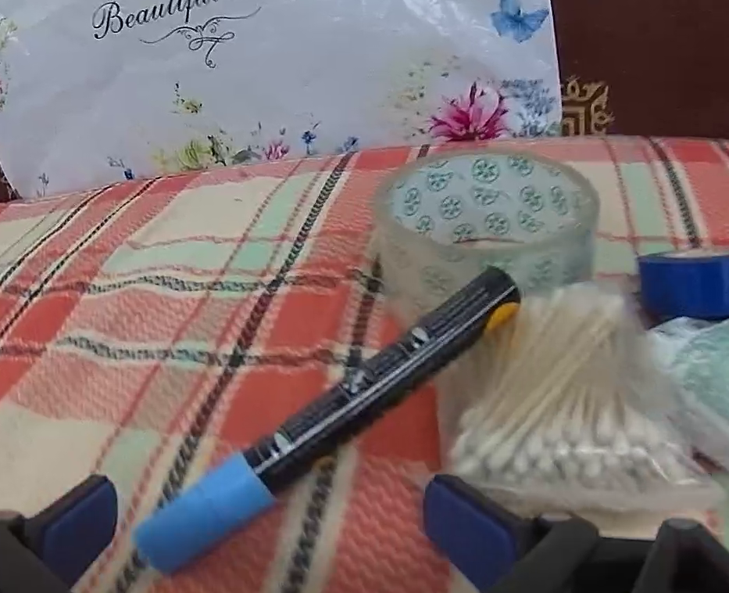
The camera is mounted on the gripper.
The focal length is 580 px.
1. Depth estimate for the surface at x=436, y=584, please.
13.5 centimeters
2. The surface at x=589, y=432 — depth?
14.2 centimeters
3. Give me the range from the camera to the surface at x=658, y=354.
16.7 centimeters
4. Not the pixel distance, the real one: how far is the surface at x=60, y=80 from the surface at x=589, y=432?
44.8 centimeters
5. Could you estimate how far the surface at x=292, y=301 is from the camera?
24.2 centimeters
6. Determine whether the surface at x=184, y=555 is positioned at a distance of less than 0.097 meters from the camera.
no
